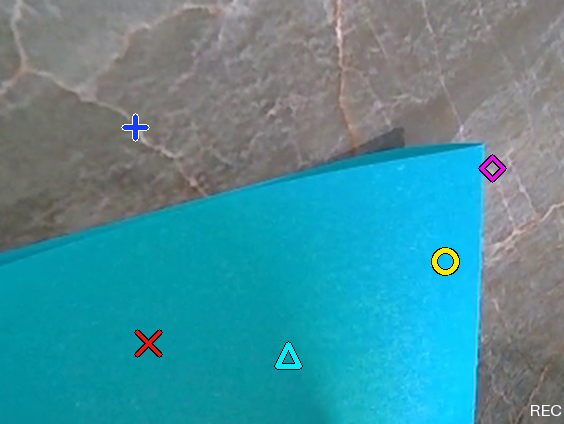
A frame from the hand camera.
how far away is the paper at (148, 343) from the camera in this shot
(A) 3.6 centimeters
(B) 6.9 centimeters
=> (B) 6.9 centimeters
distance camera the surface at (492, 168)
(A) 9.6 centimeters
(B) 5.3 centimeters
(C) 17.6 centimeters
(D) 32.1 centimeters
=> (A) 9.6 centimeters
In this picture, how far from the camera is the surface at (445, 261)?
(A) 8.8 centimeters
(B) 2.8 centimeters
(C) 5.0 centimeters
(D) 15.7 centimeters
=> (A) 8.8 centimeters
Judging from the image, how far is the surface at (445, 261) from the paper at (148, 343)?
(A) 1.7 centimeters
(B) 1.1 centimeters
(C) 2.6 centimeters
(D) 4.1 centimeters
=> (D) 4.1 centimeters
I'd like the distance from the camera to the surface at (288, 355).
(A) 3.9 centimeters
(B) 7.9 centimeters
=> (B) 7.9 centimeters
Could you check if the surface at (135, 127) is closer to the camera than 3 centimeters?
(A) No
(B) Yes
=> (A) No
